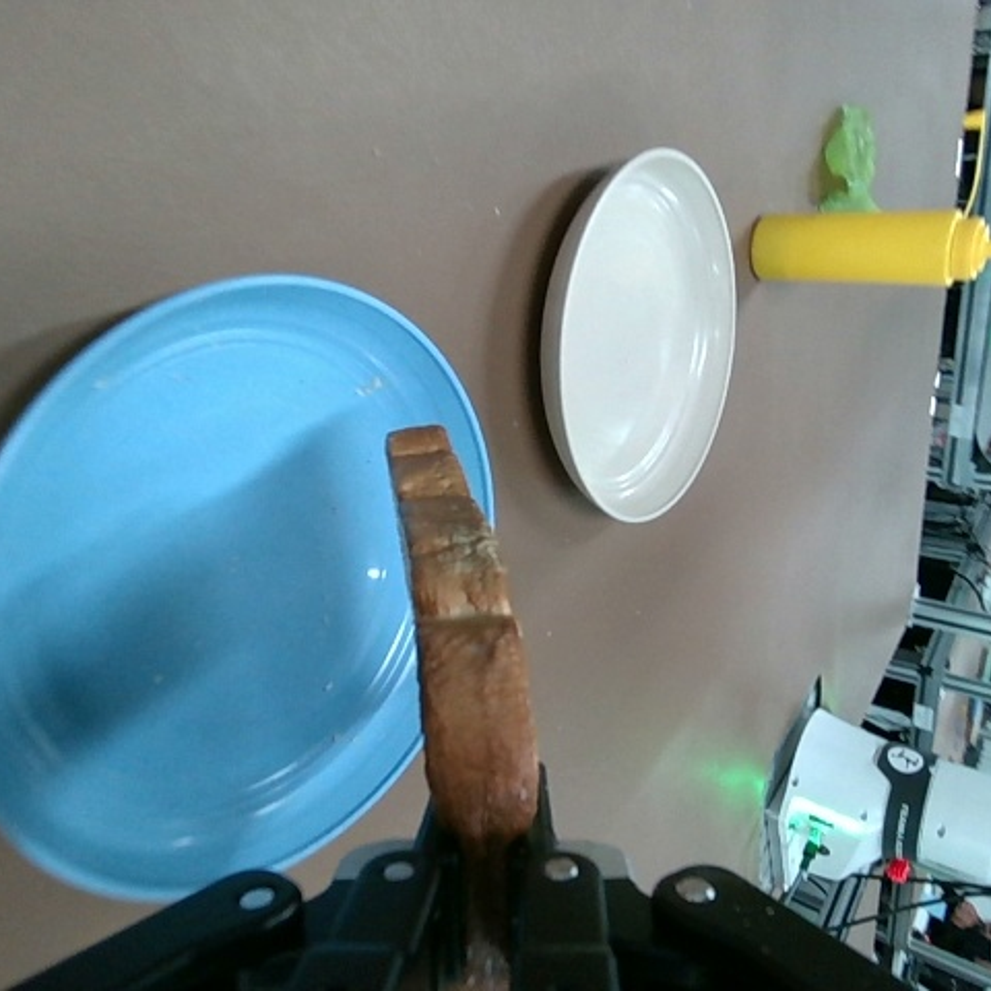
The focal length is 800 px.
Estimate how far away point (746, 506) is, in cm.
68.9
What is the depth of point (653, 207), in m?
0.450
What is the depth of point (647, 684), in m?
0.580
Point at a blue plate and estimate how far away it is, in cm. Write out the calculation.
Location: (180, 676)
Edge pixels: (112, 894), (299, 278)
Size in the image = √((299 − 112)² + (894 − 278)²) = 644 px
Real size ≈ 19.0 cm
Depth = focal length × real size / size in the image = 800 × 19.0 / 644 = 23.6 cm
